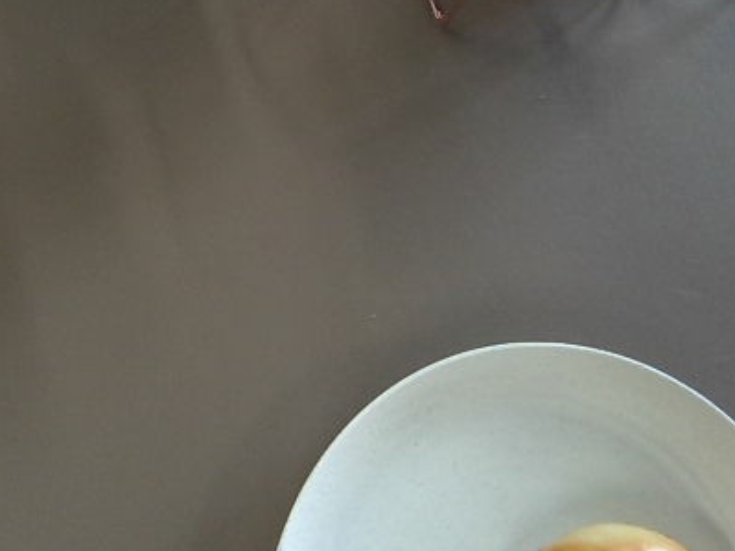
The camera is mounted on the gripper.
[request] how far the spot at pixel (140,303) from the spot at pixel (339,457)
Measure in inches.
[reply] 3.8
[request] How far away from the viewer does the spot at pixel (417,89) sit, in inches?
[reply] 14.5
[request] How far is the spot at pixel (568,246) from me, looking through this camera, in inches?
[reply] 14.3
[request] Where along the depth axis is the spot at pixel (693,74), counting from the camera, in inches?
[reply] 15.4
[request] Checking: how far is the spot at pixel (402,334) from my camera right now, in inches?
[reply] 13.5
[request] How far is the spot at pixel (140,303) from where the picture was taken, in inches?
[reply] 13.0
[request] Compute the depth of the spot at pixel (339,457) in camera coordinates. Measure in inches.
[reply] 12.0
